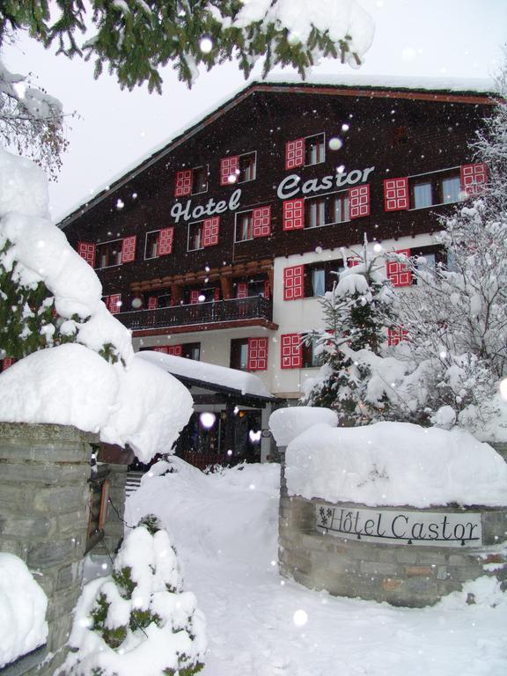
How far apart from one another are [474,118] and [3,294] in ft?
61.1

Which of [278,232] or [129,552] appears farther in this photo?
[278,232]

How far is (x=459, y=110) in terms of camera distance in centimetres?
1803

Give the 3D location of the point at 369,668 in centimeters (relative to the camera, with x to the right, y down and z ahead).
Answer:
(98, 280, 425)

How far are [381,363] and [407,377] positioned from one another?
768mm

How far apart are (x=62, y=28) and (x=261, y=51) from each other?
1.66 m

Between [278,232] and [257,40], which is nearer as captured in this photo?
[257,40]

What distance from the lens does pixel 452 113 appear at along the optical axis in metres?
18.2

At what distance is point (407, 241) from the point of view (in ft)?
59.9

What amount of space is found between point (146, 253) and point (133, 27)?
70.6 feet

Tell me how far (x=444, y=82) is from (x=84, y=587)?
19.9 m

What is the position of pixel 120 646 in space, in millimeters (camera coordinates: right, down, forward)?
(-919, 2126, 3459)

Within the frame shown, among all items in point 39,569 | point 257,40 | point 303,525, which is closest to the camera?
point 39,569

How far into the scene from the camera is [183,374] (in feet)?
55.3

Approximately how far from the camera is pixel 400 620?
17.3 ft

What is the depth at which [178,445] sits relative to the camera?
59.7 ft

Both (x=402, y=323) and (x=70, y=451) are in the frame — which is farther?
(x=402, y=323)

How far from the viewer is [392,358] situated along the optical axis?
8.56m

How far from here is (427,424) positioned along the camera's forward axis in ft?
24.7

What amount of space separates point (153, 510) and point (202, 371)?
688 cm

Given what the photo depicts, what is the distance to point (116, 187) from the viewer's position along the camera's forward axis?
2505 centimetres

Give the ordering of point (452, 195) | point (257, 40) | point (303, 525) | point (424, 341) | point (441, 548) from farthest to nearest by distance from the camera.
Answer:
point (452, 195), point (424, 341), point (303, 525), point (441, 548), point (257, 40)

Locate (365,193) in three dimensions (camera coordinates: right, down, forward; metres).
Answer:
(4.32, -5.57, 19.31)
